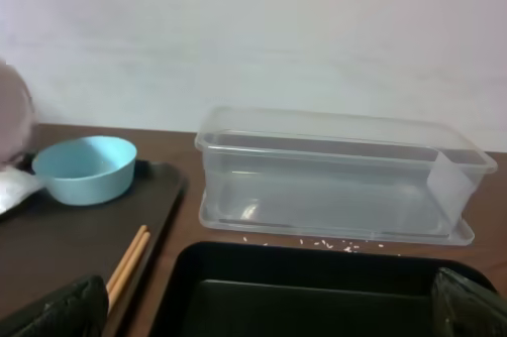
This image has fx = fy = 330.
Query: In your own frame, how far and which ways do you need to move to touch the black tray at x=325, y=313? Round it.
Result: Right: 6 cm / down: 16 cm / forward: 14 cm.
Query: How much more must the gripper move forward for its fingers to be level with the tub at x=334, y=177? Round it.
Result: 27 cm.
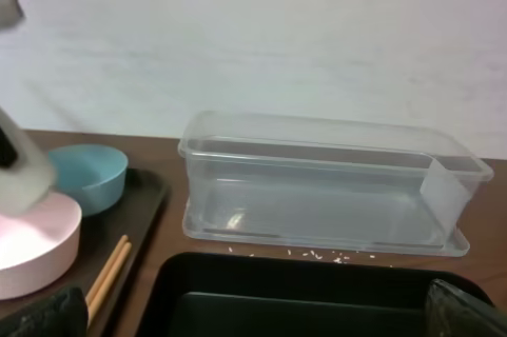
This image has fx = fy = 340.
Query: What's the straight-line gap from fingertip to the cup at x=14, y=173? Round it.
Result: 25 cm.
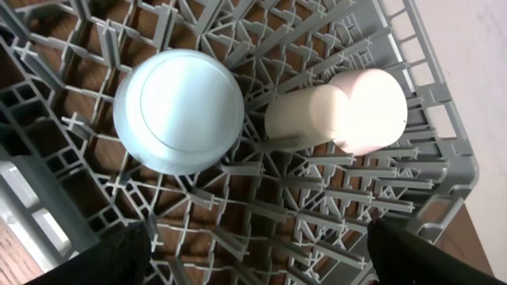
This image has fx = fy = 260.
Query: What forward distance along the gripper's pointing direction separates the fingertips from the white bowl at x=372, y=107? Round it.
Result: 23 cm.
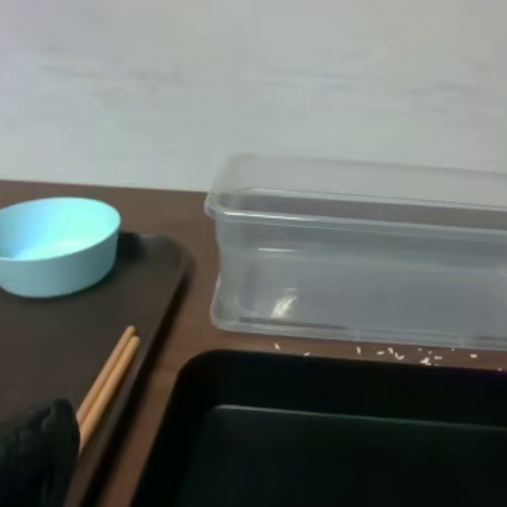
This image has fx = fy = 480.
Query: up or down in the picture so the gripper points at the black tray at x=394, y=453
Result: Down.
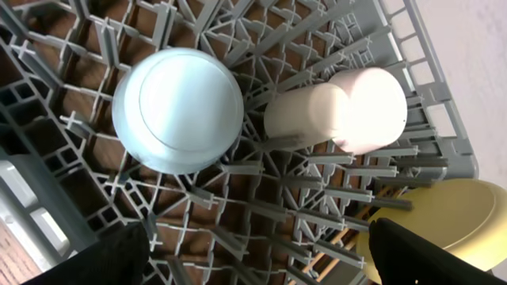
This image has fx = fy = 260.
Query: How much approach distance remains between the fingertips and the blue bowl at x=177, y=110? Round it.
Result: 12 cm.
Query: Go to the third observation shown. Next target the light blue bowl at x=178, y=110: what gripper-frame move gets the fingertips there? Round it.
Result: Left: 6 cm / up: 0 cm / forward: 12 cm.
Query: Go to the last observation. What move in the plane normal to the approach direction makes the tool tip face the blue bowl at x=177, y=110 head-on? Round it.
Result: Left: 6 cm / up: 1 cm.
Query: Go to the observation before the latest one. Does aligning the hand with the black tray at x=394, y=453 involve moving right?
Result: Yes.
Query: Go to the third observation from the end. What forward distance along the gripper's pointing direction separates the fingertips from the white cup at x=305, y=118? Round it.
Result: 18 cm.
